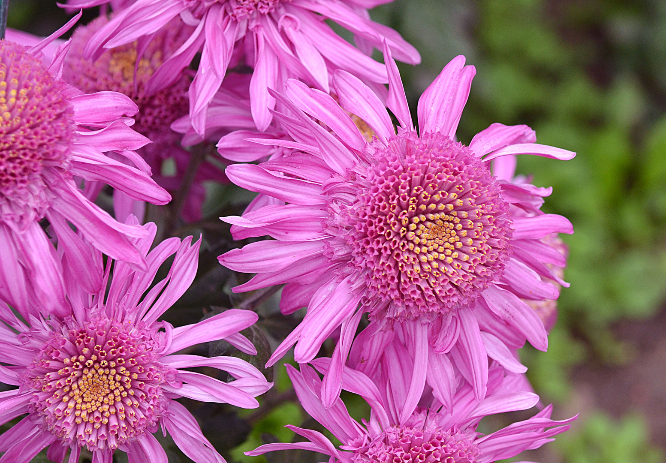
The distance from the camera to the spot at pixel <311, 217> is 21.4 centimeters.
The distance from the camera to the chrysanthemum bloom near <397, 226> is 21.5 centimeters.
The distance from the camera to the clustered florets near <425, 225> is 21.7 centimeters.
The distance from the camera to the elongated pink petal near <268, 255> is 21.0 centimeters.
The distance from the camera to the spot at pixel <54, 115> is 20.1 centimeters.
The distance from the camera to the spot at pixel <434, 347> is 21.6 centimeters.
